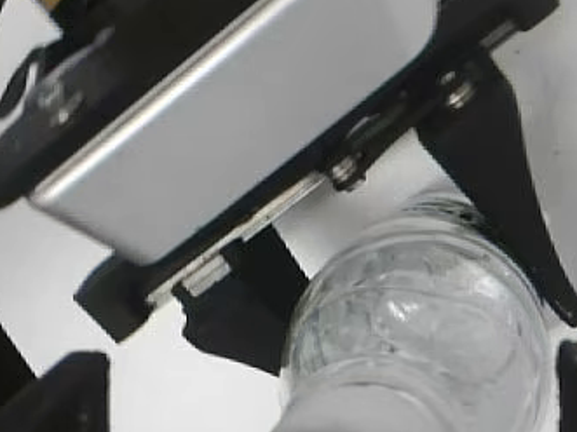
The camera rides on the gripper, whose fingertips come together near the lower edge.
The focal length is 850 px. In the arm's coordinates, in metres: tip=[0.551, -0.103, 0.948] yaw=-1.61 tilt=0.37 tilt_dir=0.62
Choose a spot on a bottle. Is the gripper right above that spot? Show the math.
Bottle: pixel (417, 371)
Where the gripper would land: (341, 401)
Offset right in the image ~ 0.008 m
Offset up in the image ~ -0.002 m
Image right, in the arm's axes = (cos(yaw), sin(yaw)) = (cos(-1.61), sin(-1.61)) = (-0.039, -0.999)
Image up, in the arm's axes = (-sin(yaw), cos(yaw)) = (0.999, -0.039)
Move = offset right * image right + offset up * image up = 0.008 * (-0.039, -0.999) + (-0.002) * (0.999, -0.039) = (-0.002, -0.008) m
Target = tip + move = (0.551, -0.103) + (-0.002, -0.008) = (0.549, -0.111) m
Length of the move = sqrt((-0.002)**2 + (-0.008)**2) = 0.008 m
Lined up (within 0.02 m)? 0.008 < 0.02, so yes
